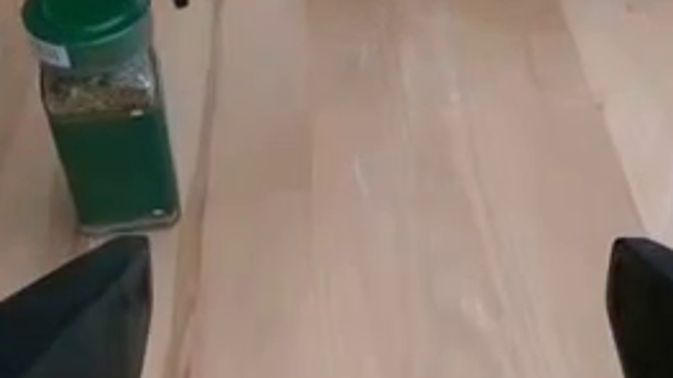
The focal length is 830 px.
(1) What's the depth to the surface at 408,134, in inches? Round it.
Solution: Roughly 15 inches.
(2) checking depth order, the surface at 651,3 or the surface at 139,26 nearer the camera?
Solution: Closer: the surface at 139,26
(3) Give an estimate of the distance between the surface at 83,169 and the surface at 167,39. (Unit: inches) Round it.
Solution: I'd say 5 inches.
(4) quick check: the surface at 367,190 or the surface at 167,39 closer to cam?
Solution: The surface at 367,190 is closest.
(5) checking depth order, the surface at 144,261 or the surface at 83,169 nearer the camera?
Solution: The surface at 144,261 is nearer the lens.
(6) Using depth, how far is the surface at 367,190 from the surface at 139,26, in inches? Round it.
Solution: That's roughly 5 inches.
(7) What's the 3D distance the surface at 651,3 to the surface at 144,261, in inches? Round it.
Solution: ~17 inches
